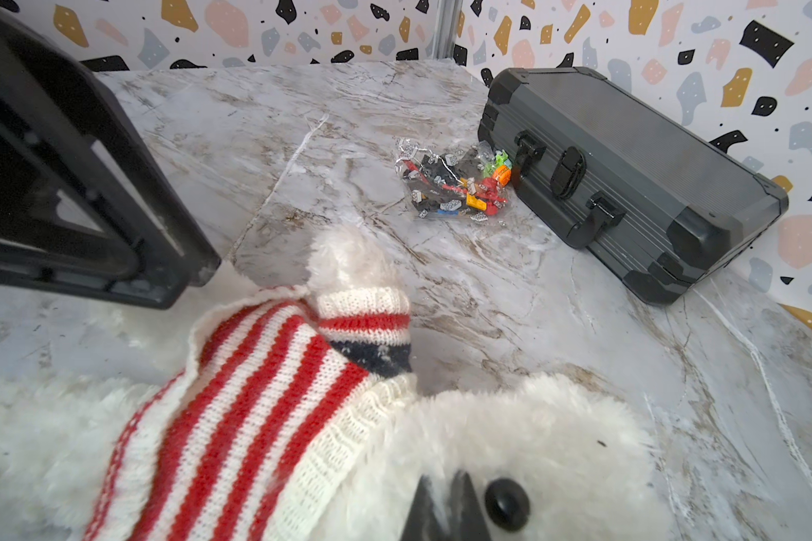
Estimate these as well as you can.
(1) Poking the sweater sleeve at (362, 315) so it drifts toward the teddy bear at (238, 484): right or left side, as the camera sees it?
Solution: right
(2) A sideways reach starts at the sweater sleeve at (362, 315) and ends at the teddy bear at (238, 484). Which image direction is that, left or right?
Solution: left
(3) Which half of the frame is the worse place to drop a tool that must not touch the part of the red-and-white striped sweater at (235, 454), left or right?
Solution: left
